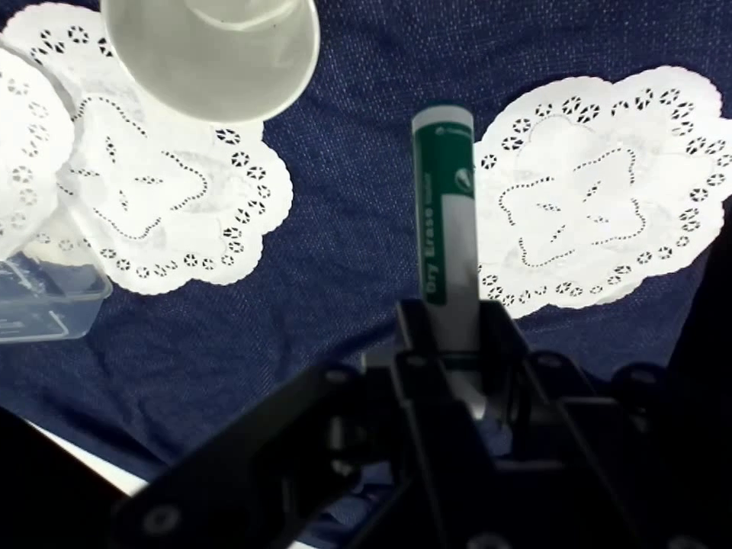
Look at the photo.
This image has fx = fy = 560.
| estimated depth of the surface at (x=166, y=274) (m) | 0.489 |
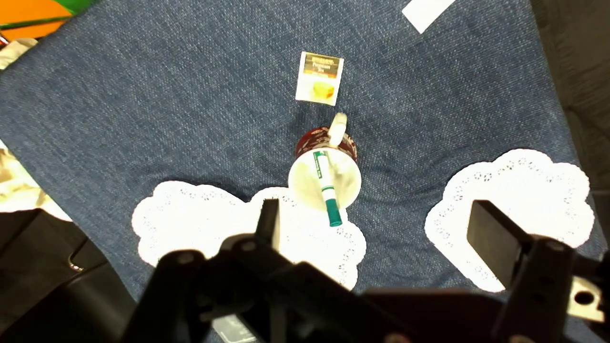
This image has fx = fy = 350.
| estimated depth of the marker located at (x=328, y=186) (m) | 0.468 |
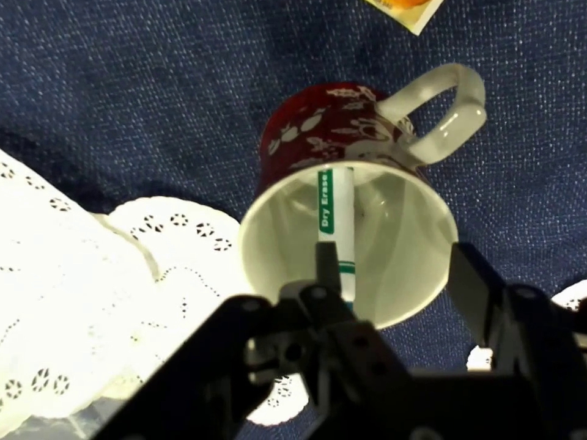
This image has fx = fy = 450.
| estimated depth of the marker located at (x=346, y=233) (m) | 0.218 |
